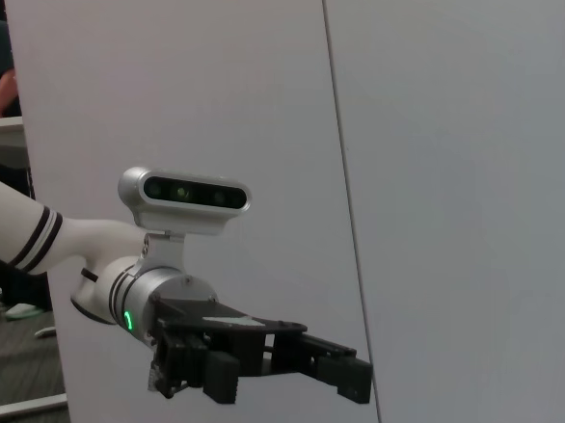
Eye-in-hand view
What's the as-the-crow-flies distance from the spot at pixel <450, 403> to the spot at pixel <308, 173>?
[A] 42.3cm
[B] 60.3cm
[A] 42.3cm

Find the real distance, not the image one, between the spot at pixel <45, 126> and the spot at pixel <314, 260>.
[A] 10.5cm
[B] 20.5cm
[C] 5.4cm
[D] 40.0cm
[D] 40.0cm

quick q: the spot at pixel <308, 173> under 50cm from the cam?
[A] No
[B] Yes
[A] No

Of the spot at pixel <343, 267> and the spot at pixel <149, 321>, which sits deeper in the scene?
[A] the spot at pixel <343, 267>
[B] the spot at pixel <149, 321>
[A] the spot at pixel <343, 267>

Which is nearer to us in this shot, the spot at pixel <450, 403> or the spot at pixel <45, 126>?
[A] the spot at pixel <45, 126>
[B] the spot at pixel <450, 403>
[A] the spot at pixel <45, 126>

What's the z-distance of the spot at pixel <428, 298> from the camera?
[A] 470.8cm
[B] 270.1cm
[C] 155.0cm
[D] 88.9cm
[D] 88.9cm

Can you measure the spot at pixel <343, 267> to the spot at pixel <428, 298>?
[A] 14.6cm
[B] 6.8cm
[C] 31.5cm
[A] 14.6cm

What is the distance between the camera and the spot at pixel <314, 260>?
[A] 38.4cm
[B] 84.3cm
[C] 184.8cm
[D] 405.3cm
[B] 84.3cm

